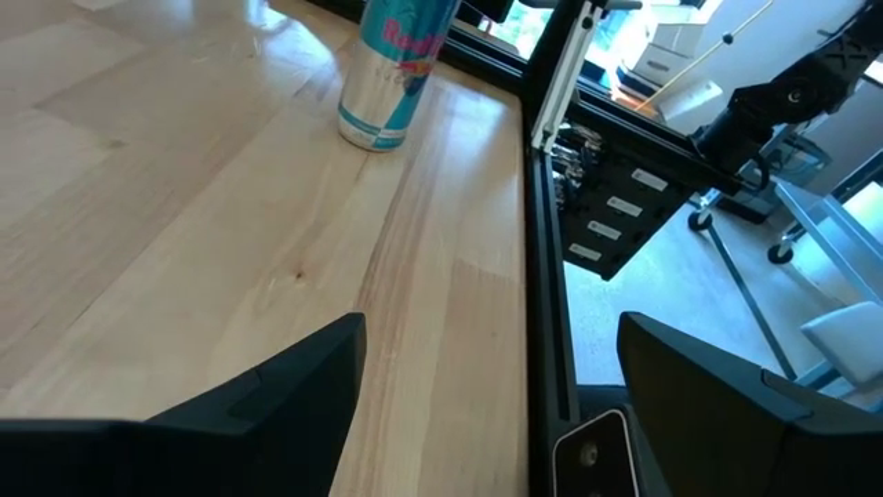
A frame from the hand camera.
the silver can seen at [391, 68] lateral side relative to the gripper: left
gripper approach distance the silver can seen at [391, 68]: 18.9 cm
